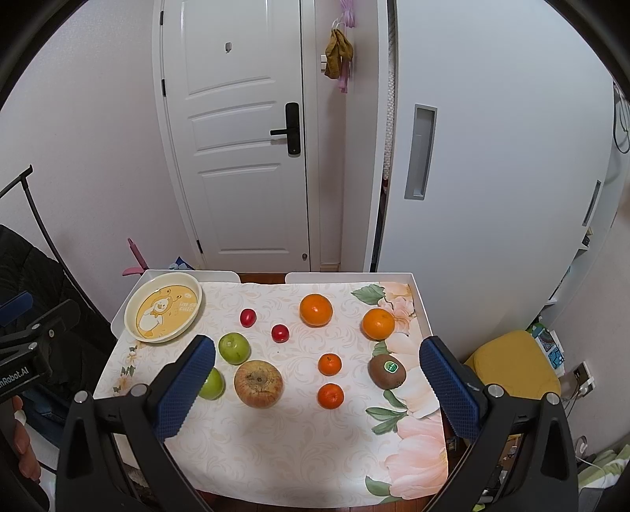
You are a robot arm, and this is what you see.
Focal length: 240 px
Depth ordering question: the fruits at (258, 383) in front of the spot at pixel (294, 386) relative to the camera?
Yes
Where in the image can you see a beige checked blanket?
Not found
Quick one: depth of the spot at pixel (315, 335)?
About 42.4 centimetres
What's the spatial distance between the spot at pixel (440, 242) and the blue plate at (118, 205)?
Not in frame
